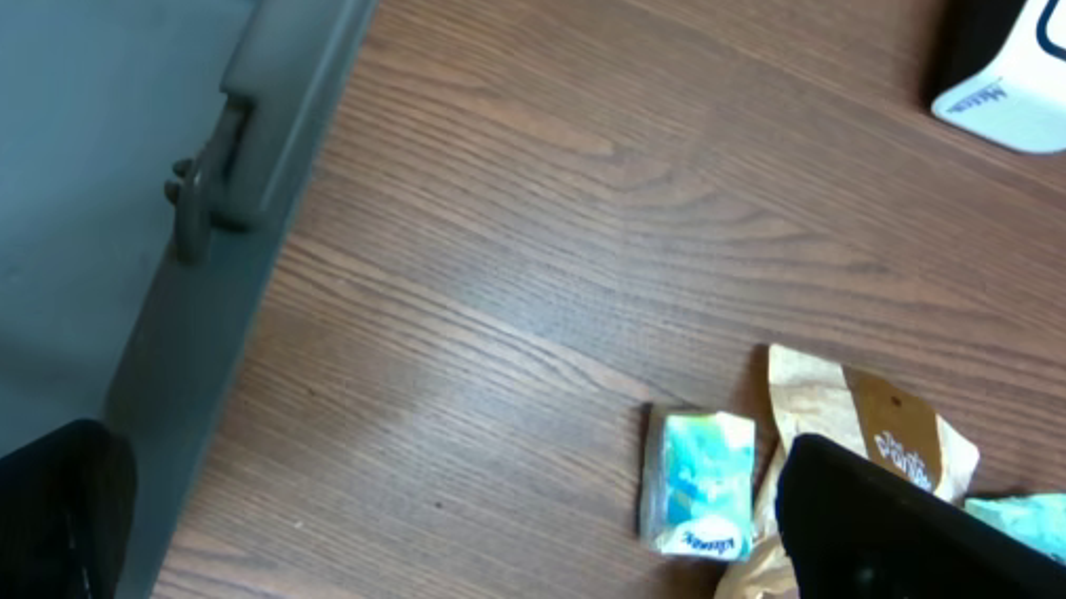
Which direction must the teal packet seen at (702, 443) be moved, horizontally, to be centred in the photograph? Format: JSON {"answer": "left"}
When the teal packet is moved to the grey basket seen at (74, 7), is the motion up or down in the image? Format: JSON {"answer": "up"}
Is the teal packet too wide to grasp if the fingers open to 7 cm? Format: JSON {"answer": false}
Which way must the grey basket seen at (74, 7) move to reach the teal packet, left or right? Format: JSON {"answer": "right"}
